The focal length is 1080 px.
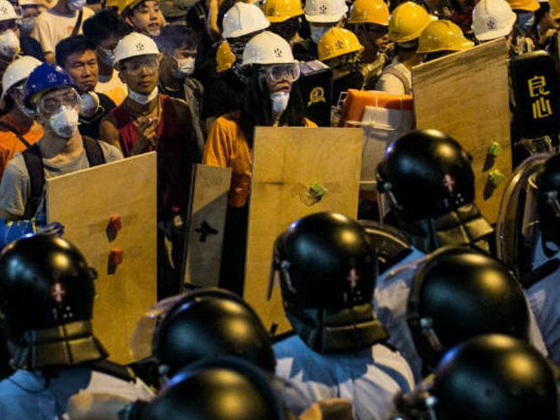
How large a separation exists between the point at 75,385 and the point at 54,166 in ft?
8.07

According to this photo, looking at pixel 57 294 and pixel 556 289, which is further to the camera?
pixel 556 289

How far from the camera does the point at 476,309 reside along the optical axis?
331 centimetres

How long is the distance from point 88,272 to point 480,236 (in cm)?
169

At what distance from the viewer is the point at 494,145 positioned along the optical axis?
670 centimetres

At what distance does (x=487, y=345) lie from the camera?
9.02 feet

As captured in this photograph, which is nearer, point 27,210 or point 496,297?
point 496,297

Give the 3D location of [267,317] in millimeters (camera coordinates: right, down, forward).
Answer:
(-70, 609, 6103)

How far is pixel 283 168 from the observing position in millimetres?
6006

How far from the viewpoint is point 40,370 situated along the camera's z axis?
3609 millimetres

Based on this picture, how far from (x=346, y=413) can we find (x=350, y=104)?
383 centimetres

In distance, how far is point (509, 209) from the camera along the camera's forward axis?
6120 millimetres

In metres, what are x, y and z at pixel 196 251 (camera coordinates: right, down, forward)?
(-0.48, 0.24, 6.32)

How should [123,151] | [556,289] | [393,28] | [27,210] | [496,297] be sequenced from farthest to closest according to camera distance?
[393,28] → [123,151] → [27,210] → [556,289] → [496,297]

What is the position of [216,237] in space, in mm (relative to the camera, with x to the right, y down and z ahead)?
(-371, 160, 6314)

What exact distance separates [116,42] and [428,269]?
5.85m

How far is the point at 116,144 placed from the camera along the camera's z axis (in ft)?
22.7

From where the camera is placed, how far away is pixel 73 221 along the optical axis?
5574mm

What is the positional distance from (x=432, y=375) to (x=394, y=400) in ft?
0.76

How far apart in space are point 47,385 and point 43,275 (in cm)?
38

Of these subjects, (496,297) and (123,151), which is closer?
(496,297)

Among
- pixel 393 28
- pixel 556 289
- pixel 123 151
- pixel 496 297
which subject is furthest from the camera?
pixel 393 28

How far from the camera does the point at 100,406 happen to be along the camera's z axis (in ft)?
10.9
